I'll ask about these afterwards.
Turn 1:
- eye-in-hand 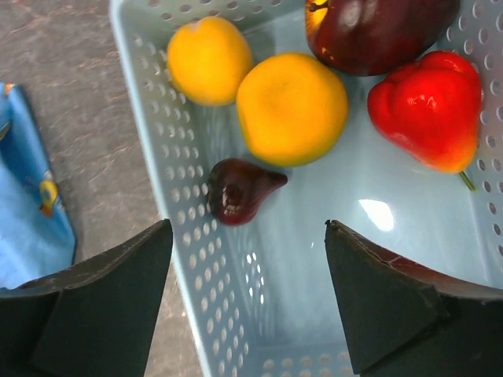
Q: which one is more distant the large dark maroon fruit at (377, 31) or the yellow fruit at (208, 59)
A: yellow fruit
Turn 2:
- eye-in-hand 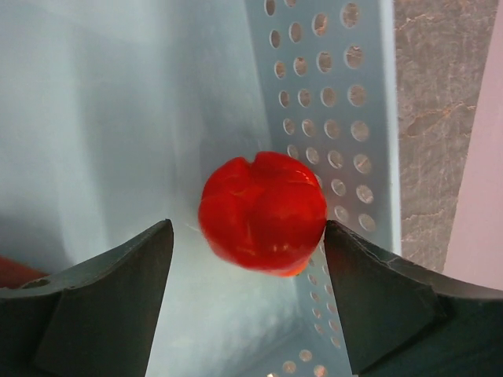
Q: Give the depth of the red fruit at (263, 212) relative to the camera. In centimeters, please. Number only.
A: 13.6
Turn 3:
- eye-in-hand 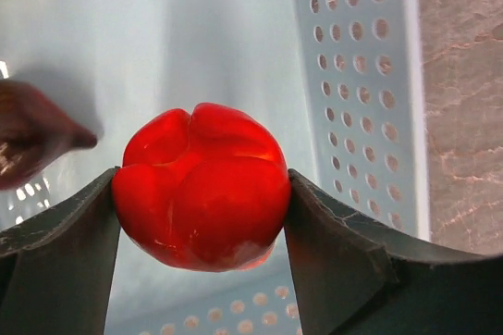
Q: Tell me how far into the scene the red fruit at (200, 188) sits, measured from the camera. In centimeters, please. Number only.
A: 10.6
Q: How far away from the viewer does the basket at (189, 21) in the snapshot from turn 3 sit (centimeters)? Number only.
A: 19.6
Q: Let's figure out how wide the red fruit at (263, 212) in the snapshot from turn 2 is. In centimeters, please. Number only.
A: 6.1
